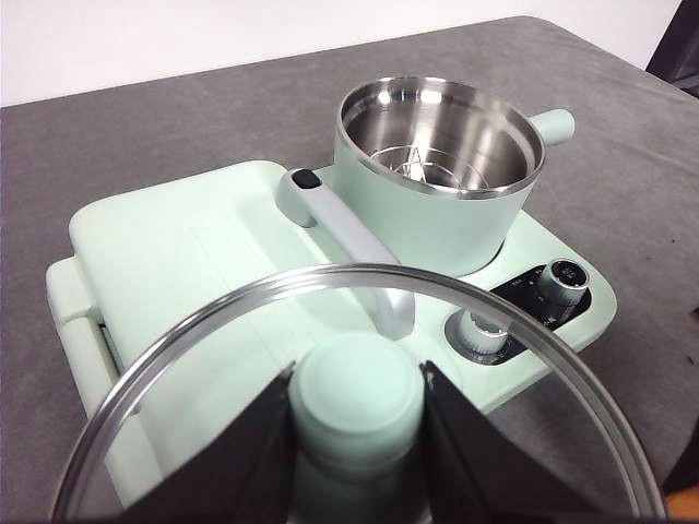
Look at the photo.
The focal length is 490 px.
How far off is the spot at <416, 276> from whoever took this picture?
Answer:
18.9 cm
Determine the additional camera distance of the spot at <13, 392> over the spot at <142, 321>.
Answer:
5.1 cm
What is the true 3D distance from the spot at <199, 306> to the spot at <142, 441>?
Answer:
8.2 cm
